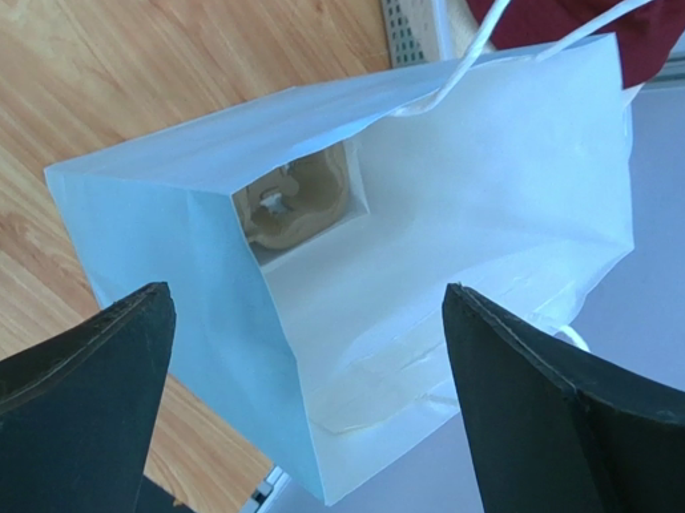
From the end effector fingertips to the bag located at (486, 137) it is 8 inches.
